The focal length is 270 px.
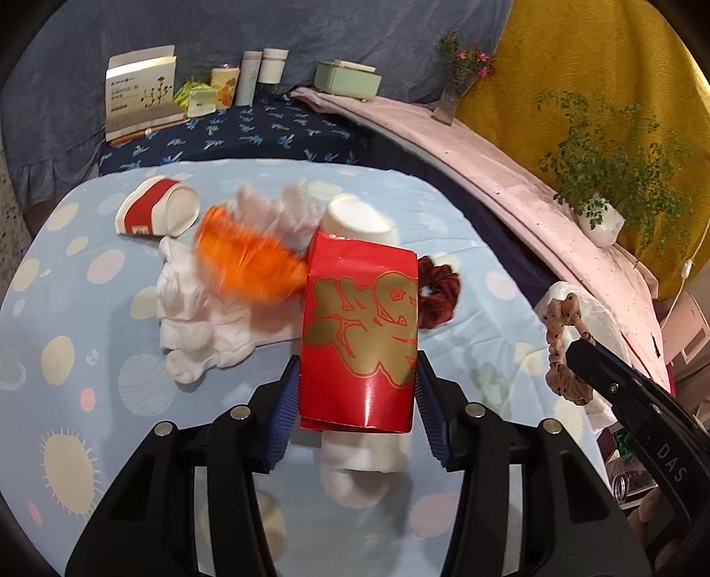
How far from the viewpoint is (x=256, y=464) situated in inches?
2.46

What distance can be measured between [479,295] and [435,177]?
38.5cm

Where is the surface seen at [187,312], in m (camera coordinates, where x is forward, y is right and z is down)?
(0.154, -0.110, 0.016)

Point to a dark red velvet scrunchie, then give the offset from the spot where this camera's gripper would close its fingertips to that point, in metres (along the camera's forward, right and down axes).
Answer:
[437,291], offset (0.115, 0.076, -0.031)

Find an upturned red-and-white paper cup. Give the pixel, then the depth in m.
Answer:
(357, 219), 0.169 m

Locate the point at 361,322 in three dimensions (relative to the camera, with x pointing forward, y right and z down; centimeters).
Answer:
(11.5, 0.3, 1.5)

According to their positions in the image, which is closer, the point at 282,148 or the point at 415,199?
the point at 415,199

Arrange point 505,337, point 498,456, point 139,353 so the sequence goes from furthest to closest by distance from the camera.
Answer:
point 505,337, point 139,353, point 498,456

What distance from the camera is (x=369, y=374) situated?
10.5cm

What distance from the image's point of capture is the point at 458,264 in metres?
0.32

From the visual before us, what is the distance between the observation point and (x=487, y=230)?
1.998 ft

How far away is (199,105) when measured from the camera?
0.52m

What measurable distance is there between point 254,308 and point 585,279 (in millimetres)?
536

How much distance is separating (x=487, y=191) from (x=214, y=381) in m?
0.54

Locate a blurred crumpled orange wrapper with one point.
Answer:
[242,262]

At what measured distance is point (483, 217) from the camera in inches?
23.14

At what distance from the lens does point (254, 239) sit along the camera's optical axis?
0.17m

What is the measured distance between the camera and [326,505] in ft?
0.41

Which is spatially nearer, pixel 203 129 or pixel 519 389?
pixel 519 389

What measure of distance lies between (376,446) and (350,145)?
735mm
